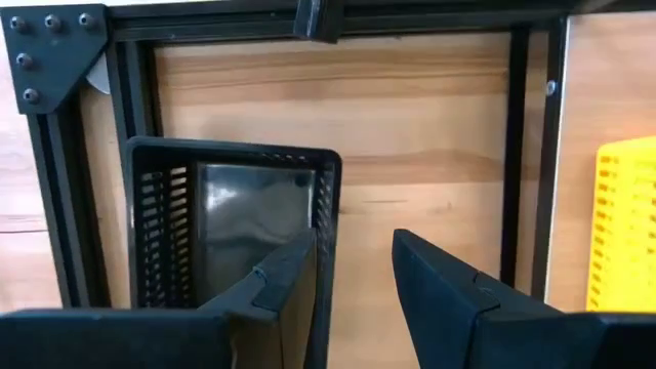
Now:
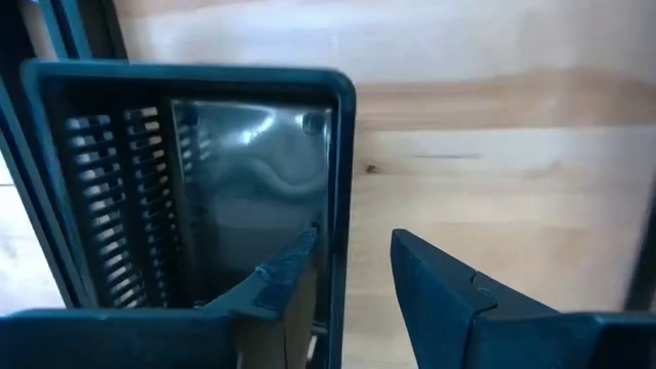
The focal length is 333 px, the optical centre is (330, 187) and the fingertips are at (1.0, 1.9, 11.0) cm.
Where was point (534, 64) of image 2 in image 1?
[430, 146]
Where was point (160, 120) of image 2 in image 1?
[188, 176]
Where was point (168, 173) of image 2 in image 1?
[188, 216]
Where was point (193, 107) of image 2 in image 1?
[214, 168]
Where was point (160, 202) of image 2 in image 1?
[178, 239]
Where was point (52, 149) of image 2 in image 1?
[131, 193]
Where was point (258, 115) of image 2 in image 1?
[265, 175]
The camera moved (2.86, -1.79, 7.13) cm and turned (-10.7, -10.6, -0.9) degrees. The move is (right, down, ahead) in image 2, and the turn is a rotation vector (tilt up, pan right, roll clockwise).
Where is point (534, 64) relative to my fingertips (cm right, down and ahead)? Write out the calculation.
Match in image 1: (430, 146)
Lens distortion: small, but the point shifts too little to triangulate reliably
Depth ≈ 12.8 cm
Right of the camera = (x - centre x) × depth / focal length = (534 - 330) × 12.8 / 333 = 7.8 cm
Down from the camera = (y - centre y) × depth / focal length = (64 - 187) × 12.8 / 333 = -4.7 cm
Offset = (right, down, depth) - fingertips = (7.8, -4.7, 12.8) - (1.0, 1.9, 11.0) = (6.8, -6.6, 1.8) cm
Would the fingertips close on that exact spot? no
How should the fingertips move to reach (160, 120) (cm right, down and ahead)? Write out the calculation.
Match in image 1: (188, 176)
Lens distortion: small
With the camera's turn undone = (188, 176) rotated by (10.7, 10.6, 0.9) degrees = (255, 113)
Shift in x = 255 - 160 = 95 px
Pixels from centre = 255 - 330 = -75 px
Depth = (focal length × move right - pixels from centre × move ahead) / shift = (333 × 2.86 - (-75) × 7.13) / 95 = (952.38 - (-534.75)) / 95 = 1487.13 / 95 = 15.7 cm
Right of the camera = (x - centre x) × depth / focal length = (160 - 330) × 15.7 / 333 = -8.0 cm
Down from the camera = (y - centre y) × depth / focal length = (120 - 187) × 15.7 / 333 = -3.2 cm
Offset = (right, down, depth) - fingertips = (-8.0, -3.2, 15.7) - (1.0, 1.9, 11.0) = (-9.0, -5.1, 4.7) cm
Would the fingertips close on that exact spot? no
